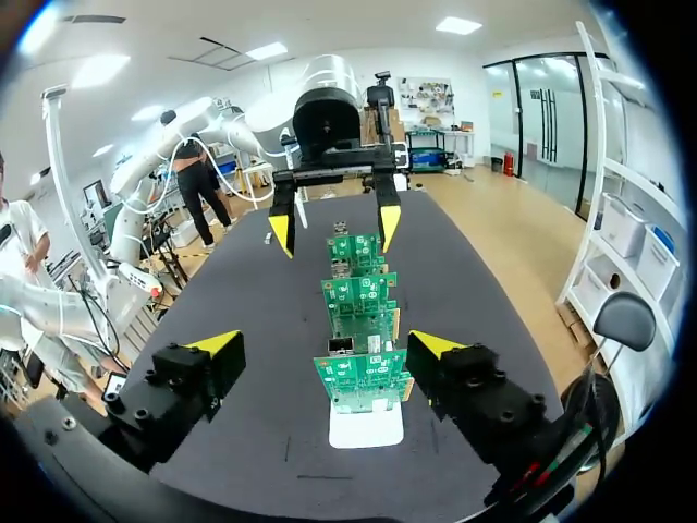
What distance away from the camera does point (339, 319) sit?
0.727 feet

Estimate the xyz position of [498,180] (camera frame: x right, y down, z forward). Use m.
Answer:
(2.743, -1.243, 2.990)

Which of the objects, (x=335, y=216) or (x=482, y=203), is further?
(x=482, y=203)

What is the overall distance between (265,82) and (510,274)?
4517 millimetres

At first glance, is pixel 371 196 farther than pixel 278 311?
Yes

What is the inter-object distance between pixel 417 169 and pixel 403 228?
359.1 centimetres

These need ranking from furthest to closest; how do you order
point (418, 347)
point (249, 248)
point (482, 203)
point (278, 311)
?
1. point (482, 203)
2. point (249, 248)
3. point (278, 311)
4. point (418, 347)

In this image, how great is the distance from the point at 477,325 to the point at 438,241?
0.25 m

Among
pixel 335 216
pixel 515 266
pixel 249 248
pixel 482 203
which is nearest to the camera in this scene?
pixel 249 248

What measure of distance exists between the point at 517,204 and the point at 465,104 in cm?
245.1

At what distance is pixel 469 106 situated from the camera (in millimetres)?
3182

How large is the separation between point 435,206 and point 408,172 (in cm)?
328.7

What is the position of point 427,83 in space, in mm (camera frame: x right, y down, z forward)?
(1688, -3104, 3058)

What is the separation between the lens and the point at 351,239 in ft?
0.85

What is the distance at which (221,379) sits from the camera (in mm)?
78

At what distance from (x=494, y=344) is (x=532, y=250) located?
1970 mm

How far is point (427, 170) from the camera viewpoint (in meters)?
3.62

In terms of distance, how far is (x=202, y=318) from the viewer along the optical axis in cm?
38.7

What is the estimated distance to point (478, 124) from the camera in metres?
3.36

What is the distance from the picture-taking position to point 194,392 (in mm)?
57

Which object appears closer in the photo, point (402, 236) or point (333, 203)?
point (402, 236)

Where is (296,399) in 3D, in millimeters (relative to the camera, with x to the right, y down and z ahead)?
(-46, 177, 239)

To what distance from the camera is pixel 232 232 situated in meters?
0.73
